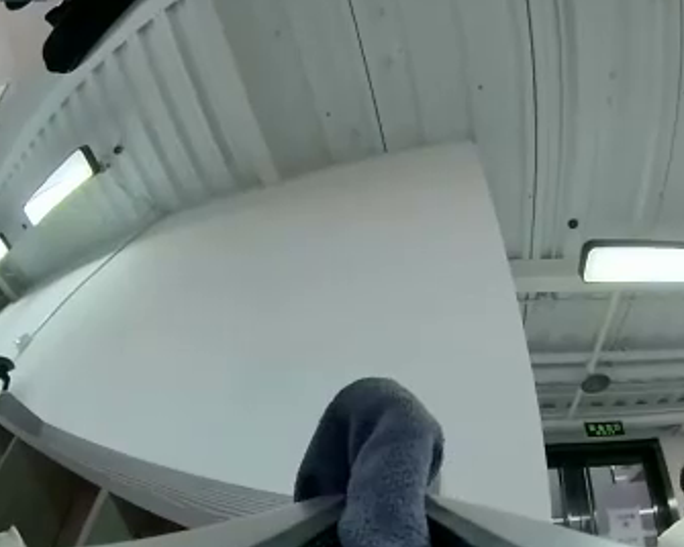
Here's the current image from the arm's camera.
Estimate depth: the cloth near (x=374, y=507).
Answer: 0.07 m
Determine whether the point at (x=409, y=335) is located at a distance greater than 0.29 m from the camera. Answer yes or no.
Answer: Yes
Are the camera and the point at (x=550, y=125) separated by more than 0.81 m? Answer yes or no.
Answer: Yes
Compute the depth of the point at (x=203, y=503) in camera coordinates.
Answer: 0.17 m
Depth to the point at (x=605, y=450), please.
Answer: 1.91 m
What is the depth value of the point at (x=391, y=129)?
Answer: 1.52 m
what is distance between the point at (x=203, y=503) and the cloth near (x=374, y=507)
Answer: 0.17 m
